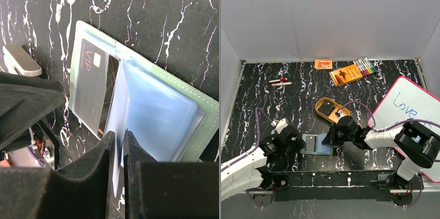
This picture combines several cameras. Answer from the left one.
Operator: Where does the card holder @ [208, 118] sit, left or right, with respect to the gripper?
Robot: right
